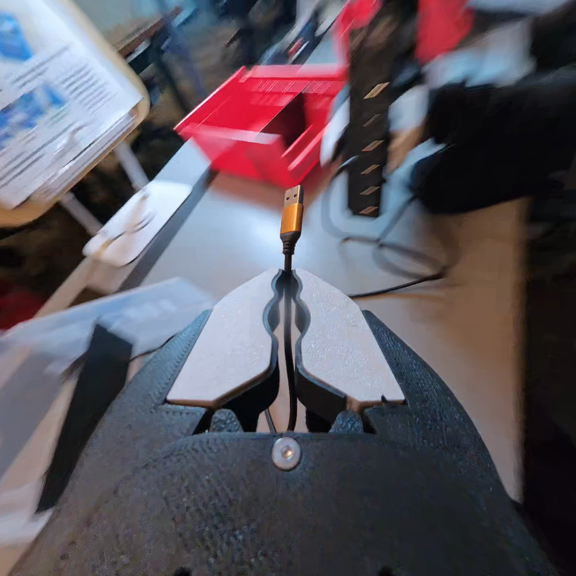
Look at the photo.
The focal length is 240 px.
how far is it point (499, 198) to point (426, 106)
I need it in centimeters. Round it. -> approx. 20 centimeters
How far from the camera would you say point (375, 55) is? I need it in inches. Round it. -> approx. 8 inches
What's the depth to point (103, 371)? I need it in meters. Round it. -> approx. 0.32 meters
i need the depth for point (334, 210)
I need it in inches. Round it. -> approx. 17 inches
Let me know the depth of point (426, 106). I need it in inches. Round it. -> approx. 10 inches
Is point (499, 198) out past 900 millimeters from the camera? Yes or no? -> no
